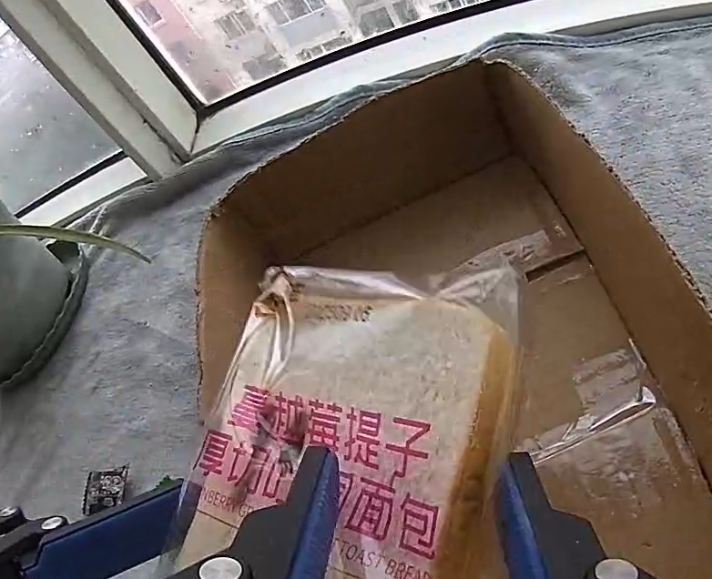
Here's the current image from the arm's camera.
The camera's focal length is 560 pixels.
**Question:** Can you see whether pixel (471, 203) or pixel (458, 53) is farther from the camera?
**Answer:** pixel (458, 53)

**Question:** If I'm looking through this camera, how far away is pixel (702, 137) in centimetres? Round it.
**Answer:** 24 cm

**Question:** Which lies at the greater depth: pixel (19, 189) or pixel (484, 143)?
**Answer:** pixel (19, 189)

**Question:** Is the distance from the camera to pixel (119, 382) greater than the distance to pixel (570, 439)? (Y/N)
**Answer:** Y

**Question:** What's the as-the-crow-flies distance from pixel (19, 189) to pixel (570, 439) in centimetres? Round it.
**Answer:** 60 cm

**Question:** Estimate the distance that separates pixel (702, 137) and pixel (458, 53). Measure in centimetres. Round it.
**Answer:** 17 cm

